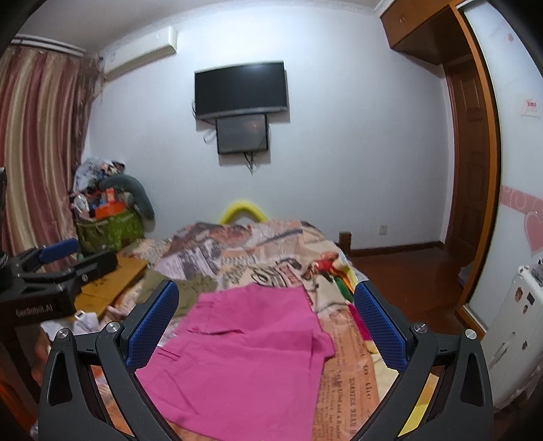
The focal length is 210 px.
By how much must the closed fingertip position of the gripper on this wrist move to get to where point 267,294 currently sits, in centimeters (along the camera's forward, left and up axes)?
(39.3, -0.4, -14.3)

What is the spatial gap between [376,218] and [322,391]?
1742 millimetres

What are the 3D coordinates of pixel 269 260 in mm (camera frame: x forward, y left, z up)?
(782, -14, -131)

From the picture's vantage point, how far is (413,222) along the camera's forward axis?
67.24 inches

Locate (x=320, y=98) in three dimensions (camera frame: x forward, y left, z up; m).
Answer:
(1.409, -0.441, 1.014)

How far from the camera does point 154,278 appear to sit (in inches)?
25.32

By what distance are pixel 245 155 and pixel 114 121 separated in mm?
1430

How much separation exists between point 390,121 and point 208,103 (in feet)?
5.03

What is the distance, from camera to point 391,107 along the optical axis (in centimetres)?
138.7

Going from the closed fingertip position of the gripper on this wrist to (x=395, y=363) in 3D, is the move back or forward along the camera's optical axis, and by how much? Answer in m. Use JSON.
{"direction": "back", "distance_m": 0.070}

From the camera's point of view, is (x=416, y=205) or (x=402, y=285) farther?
(x=416, y=205)

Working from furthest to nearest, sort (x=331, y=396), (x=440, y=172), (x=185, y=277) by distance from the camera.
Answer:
(x=440, y=172), (x=185, y=277), (x=331, y=396)

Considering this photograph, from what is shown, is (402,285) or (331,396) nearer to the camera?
(331,396)

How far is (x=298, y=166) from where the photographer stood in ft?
5.22

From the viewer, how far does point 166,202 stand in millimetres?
1715

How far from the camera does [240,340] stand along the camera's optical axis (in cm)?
36.0

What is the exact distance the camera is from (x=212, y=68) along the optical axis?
1296 mm

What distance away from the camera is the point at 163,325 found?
0.268ft

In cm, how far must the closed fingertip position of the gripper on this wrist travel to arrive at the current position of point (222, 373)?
25.3

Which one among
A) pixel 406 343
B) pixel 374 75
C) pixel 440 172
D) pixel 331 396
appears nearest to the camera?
pixel 406 343

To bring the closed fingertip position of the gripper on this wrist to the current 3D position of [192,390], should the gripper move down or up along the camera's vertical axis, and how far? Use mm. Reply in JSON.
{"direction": "down", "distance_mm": 204}

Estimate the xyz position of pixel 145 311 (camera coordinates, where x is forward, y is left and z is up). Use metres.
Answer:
(0.075, 0.052, -0.038)

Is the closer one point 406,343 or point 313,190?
point 406,343

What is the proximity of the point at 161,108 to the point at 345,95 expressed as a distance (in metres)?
1.58

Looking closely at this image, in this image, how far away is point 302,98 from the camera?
1.42 m

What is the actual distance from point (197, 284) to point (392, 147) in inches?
71.56

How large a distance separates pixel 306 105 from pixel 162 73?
1.33 metres
